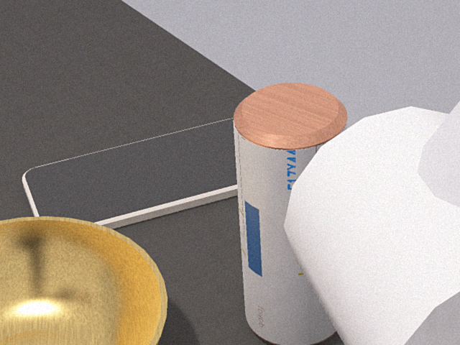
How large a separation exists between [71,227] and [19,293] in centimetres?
4.7

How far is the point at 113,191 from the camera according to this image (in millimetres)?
666

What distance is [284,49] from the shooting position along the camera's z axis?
2535mm

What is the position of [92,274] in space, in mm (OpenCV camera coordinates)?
(-74, 55, 584)

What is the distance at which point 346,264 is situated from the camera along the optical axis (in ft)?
1.193

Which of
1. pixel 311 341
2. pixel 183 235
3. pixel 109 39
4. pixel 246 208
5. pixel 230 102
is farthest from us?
pixel 109 39

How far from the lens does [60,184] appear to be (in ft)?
2.216

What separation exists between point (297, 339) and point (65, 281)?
132 mm

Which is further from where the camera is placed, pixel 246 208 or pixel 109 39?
pixel 109 39

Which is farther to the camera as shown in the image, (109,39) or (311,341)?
(109,39)

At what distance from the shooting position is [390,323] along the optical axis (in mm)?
338

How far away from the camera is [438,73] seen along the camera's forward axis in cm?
241.5

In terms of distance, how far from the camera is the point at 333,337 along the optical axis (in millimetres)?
568

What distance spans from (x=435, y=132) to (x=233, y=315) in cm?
24.0

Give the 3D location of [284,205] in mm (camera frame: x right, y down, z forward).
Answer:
(26, 16, 503)

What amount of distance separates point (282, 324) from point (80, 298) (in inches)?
4.46

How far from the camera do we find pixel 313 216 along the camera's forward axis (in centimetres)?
38.6

